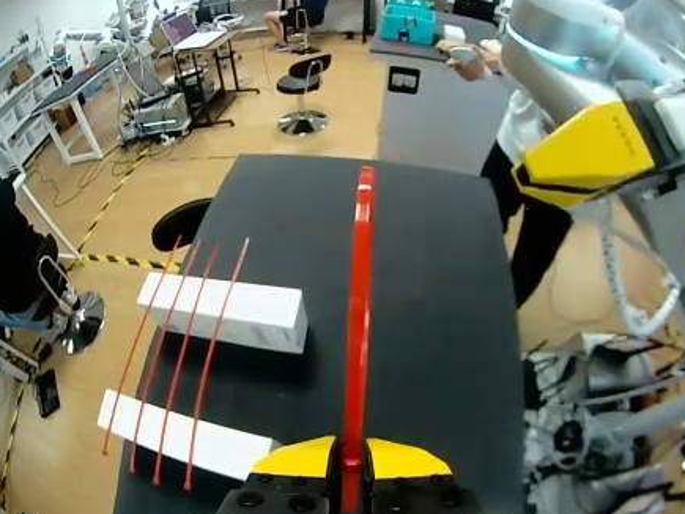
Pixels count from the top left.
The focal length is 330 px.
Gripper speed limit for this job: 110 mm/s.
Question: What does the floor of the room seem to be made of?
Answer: Wood or wood-look vinyl

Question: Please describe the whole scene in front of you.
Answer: You are over a dark tabletop in a lab-like room, with a long red stick held between yellow-tipped jaws. On the left of the table, four thin red sticks lie across two long white boxes. Around the table are people, stools, desks with equipment, and part of another robot arm with a yellow tip on the right.

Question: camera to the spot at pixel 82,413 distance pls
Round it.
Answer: 1.1 metres.

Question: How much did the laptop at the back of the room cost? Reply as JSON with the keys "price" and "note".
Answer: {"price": null, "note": "The price can't be told from the photo."}

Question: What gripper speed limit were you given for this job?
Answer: The gripper speed limit is 110 mm/s.

